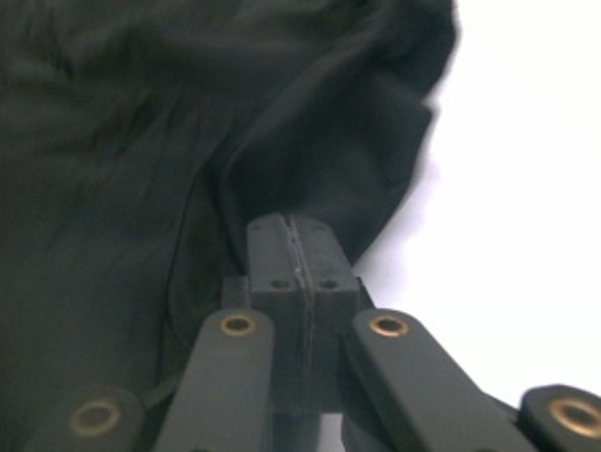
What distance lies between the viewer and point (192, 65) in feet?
0.69

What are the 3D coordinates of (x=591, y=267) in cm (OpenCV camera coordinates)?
(8.7, 1.3, 14.8)

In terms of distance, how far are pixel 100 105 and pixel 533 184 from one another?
0.18 metres

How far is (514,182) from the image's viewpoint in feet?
0.54

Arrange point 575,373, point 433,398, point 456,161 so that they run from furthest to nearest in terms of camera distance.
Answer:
point 456,161, point 575,373, point 433,398

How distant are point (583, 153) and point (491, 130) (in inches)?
1.20

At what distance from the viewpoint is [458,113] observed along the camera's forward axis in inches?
7.21

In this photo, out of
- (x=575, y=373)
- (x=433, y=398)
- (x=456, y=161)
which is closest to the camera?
(x=433, y=398)

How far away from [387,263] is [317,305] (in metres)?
0.06

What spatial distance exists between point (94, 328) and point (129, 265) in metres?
0.03

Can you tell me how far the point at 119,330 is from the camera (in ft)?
0.48

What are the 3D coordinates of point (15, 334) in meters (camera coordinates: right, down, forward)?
(-0.097, 0.037, 0.143)

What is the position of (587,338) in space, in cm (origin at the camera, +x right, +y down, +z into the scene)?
(7.9, 3.1, 13.6)

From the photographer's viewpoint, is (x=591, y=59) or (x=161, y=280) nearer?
(x=161, y=280)

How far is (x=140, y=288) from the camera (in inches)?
6.15

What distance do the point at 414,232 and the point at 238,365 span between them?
0.331 feet

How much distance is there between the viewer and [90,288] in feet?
0.51

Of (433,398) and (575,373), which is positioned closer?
(433,398)

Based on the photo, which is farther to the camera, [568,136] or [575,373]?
[568,136]

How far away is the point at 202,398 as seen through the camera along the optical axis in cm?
5.4

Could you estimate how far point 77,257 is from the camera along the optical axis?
0.532 feet

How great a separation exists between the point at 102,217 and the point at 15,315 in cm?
4.7

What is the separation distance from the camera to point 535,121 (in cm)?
18.0
